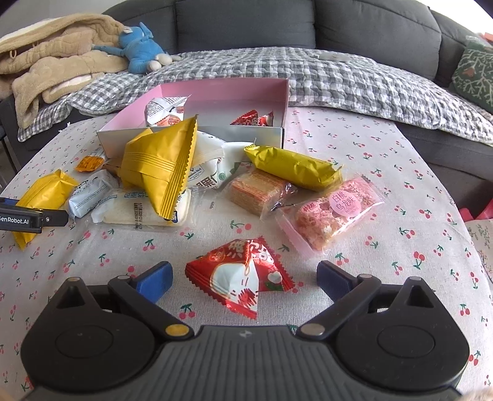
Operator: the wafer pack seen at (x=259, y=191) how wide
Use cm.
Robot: 4 centimetres
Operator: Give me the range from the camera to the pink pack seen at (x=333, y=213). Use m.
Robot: 0.16 metres
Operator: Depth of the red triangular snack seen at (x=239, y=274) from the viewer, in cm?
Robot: 12 centimetres
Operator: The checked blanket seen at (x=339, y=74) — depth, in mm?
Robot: 360 millimetres
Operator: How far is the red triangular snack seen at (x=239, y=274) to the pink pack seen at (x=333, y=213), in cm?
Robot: 9 centimetres
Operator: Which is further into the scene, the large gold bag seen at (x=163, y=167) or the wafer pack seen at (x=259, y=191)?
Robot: The wafer pack
